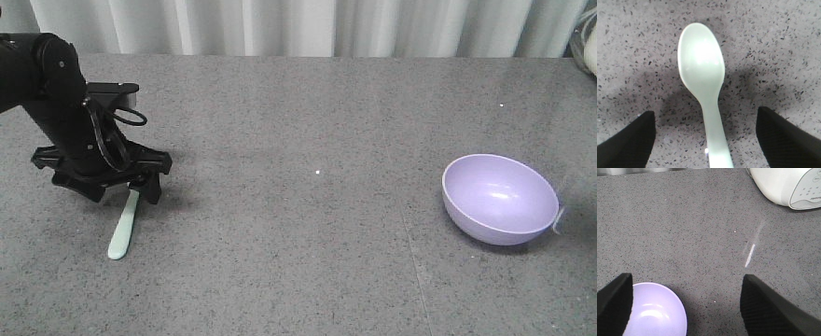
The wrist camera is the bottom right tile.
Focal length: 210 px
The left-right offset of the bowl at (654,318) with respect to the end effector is 0.057m to the left.
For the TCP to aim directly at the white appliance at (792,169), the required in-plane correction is 0.216m to the right and 0.040m up.
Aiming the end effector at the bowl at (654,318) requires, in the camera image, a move down.
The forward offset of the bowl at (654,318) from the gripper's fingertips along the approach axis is 0.193m.
